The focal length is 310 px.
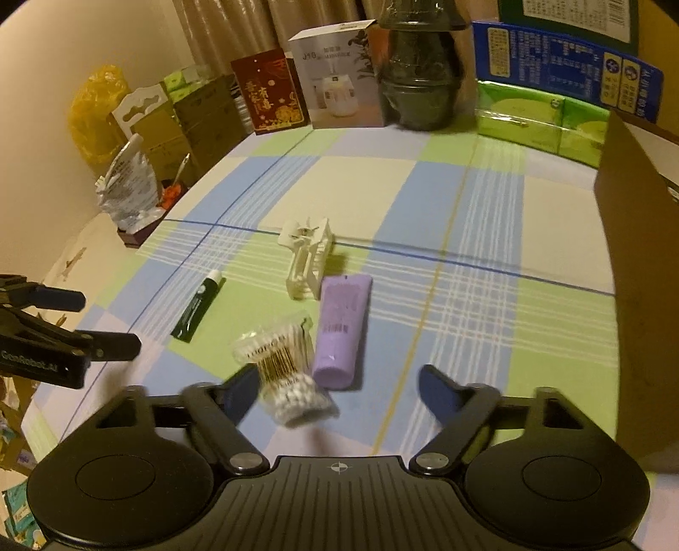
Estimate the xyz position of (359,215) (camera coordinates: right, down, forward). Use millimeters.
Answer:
(23, -87, 341)

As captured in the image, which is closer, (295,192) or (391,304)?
(391,304)

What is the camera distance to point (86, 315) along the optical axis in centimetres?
34.6

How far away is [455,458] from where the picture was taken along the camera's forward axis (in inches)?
2.28

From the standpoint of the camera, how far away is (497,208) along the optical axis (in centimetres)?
30.6

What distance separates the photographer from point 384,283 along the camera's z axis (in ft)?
0.90

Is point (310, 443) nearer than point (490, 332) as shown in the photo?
Yes

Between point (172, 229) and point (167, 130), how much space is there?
796 mm

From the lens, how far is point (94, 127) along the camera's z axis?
95.0 centimetres

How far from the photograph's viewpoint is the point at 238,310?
11.42 inches

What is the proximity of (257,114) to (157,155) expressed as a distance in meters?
0.75

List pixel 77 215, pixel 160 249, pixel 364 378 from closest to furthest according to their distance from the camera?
pixel 364 378 < pixel 160 249 < pixel 77 215

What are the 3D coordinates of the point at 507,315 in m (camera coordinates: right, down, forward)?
(0.135, 0.016, 0.229)

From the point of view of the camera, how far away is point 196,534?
0.118ft

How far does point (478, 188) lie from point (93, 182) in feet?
5.60

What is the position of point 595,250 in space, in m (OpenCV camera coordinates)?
(0.262, -0.046, 0.243)

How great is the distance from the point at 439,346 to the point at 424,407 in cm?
4.9

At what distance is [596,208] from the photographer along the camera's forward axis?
27.6 cm

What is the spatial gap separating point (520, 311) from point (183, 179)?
1.17m

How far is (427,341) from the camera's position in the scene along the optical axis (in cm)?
23.1

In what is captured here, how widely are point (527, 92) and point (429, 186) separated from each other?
0.21 metres

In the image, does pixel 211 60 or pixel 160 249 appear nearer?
pixel 160 249

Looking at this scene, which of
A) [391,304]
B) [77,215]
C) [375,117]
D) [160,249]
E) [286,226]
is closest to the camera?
[391,304]
